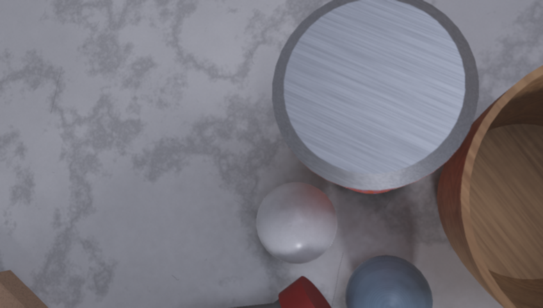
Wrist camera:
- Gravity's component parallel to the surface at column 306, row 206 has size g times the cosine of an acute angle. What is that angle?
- 56 deg.
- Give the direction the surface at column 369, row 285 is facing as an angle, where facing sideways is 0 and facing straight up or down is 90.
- 53 deg.
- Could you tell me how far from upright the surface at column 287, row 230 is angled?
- 81 deg.
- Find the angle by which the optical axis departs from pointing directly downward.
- 13 deg.
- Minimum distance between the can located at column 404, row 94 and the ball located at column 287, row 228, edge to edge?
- 0.9 centimetres.
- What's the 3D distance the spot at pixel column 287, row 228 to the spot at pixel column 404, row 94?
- 11.2 centimetres.
